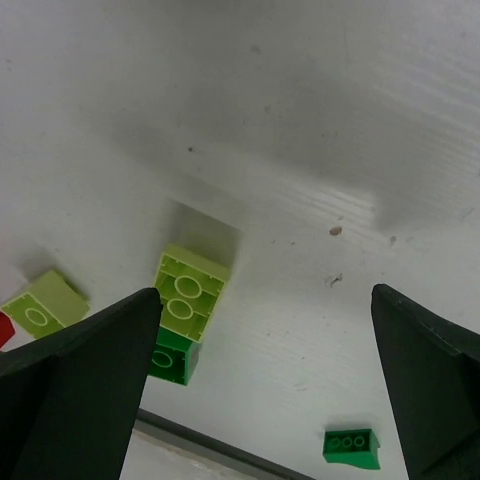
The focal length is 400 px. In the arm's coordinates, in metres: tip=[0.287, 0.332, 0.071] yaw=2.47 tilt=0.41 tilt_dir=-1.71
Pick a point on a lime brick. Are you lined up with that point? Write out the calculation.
Lime brick: pixel (189, 290)
Where the gripper would land: (285, 244)
Offset right in the image ≈ -0.043 m
Offset up in the image ≈ -0.020 m
Image right, in the arm's axes = (cos(yaw), sin(yaw)) = (cos(2.47), sin(2.47)) = (-0.783, 0.622)
Image up, in the arm's axes = (-sin(yaw), cos(yaw)) = (-0.622, -0.783)
Move = offset right * image right + offset up * image up = -0.043 * (-0.783, 0.622) + (-0.020) * (-0.622, -0.783) = (0.046, -0.011) m
Goal = tip + move = (0.287, 0.332) + (0.046, -0.011) = (0.333, 0.321) m
Length of the move = sqrt(0.046^2 + (-0.011)^2) = 0.047 m
Lined up (within 0.02 m)? 0.047 >= 0.02, so no
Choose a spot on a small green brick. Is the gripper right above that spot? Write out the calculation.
Small green brick: pixel (351, 445)
Where the gripper would land: (285, 244)
Offset right in the image ≈ 0.040 m
Offset up in the image ≈ -0.140 m
Image right, in the arm's axes = (cos(yaw), sin(yaw)) = (cos(2.47), sin(2.47)) = (-0.783, 0.622)
Image up, in the arm's axes = (-sin(yaw), cos(yaw)) = (-0.622, -0.783)
Move = offset right * image right + offset up * image up = 0.040 * (-0.783, 0.622) + (-0.140) * (-0.622, -0.783) = (0.056, 0.135) m
Goal = tip + move = (0.287, 0.332) + (0.056, 0.135) = (0.343, 0.467) m
Length of the move = sqrt(0.056^2 + 0.135^2) = 0.146 m
Lined up (within 0.02 m)? 0.146 >= 0.02, so no
